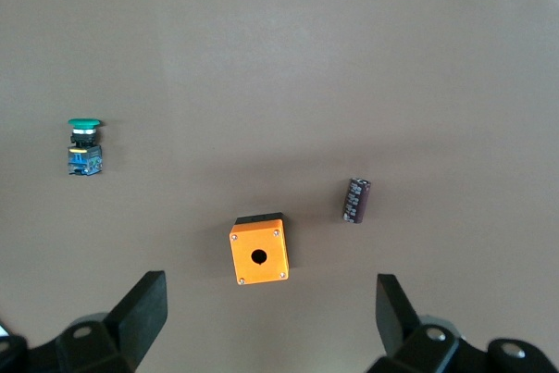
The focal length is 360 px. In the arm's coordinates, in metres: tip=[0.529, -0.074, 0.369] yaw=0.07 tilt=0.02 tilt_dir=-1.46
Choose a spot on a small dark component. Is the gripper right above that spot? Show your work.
Small dark component: pixel (358, 192)
Where the gripper would land: (288, 156)
Error right in the picture ≈ 0.101 m
Error up in the picture ≈ -0.048 m
Picture right, in the arm's axes = (cos(yaw), sin(yaw)) = (cos(0.07), sin(0.07)) = (0.998, 0.070)
Picture up, in the arm's axes = (-sin(yaw), cos(yaw)) = (-0.070, 0.998)
Move = error right · picture right + error up · picture up = 0.101 · (0.998, 0.070) + (-0.048) · (-0.070, 0.998) = (0.104, -0.041) m
Target = tip + move = (0.529, -0.074) + (0.104, -0.041) = (0.633, -0.115) m
Length of the move = √(0.104² + (-0.041)²) = 0.112 m
Lined up (within 0.02 m)? 0.112 ≥ 0.02, so no
